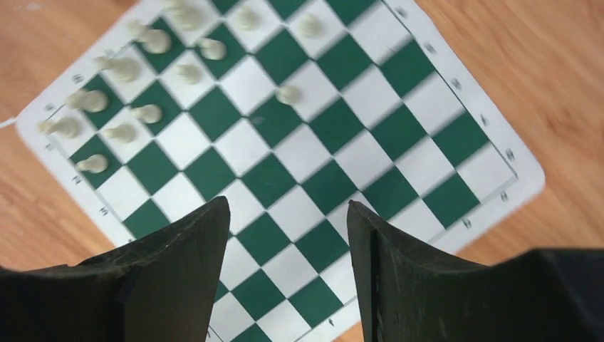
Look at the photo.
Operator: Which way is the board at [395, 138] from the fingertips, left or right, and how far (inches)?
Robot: right: 3.4 inches
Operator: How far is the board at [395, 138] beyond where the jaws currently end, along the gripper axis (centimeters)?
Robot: 10.3 centimeters
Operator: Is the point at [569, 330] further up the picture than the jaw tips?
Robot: no
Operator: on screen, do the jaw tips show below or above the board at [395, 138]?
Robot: below
